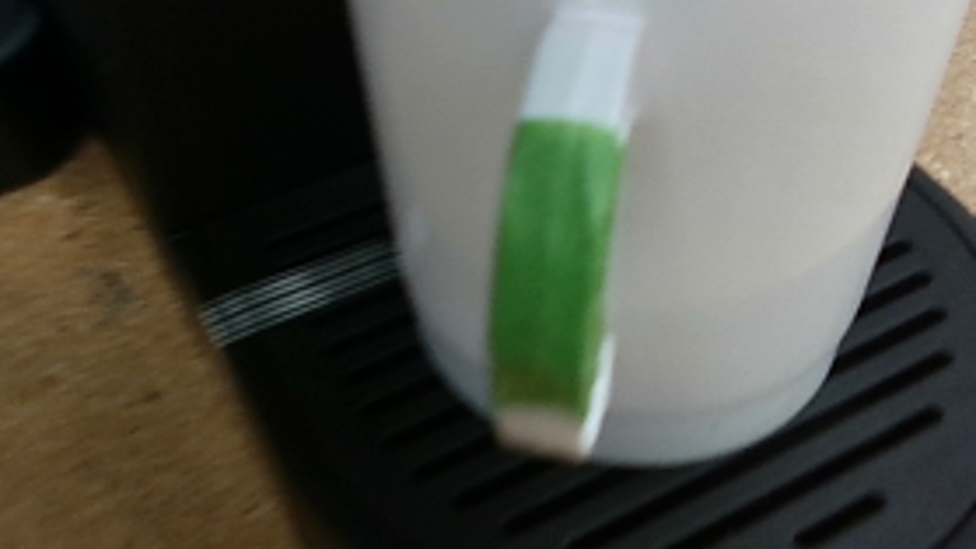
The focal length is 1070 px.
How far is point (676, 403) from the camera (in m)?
0.135
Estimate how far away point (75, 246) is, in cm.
22.3
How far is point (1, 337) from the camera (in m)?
0.206
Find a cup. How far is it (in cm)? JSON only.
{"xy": [659, 1], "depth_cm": 9.1}
